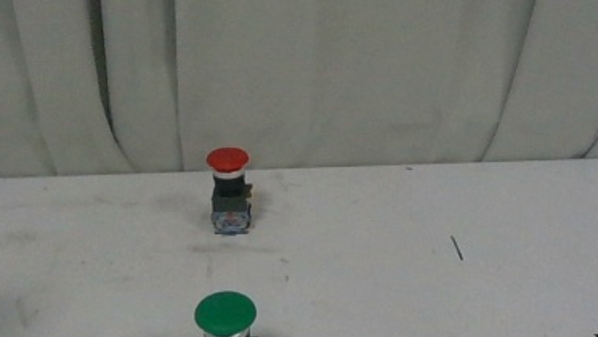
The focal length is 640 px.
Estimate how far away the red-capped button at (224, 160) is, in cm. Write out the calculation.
True span ≈ 3.6 cm
Edge pixels: (207, 160), (247, 160)
Apparent span = 247 − 207 = 40 px
Distance from the camera = focal length × true span ÷ apparent span = 640 × 3.6 ÷ 40 = 57.6 cm
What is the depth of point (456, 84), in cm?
64.8
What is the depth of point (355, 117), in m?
0.672
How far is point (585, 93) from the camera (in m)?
0.651
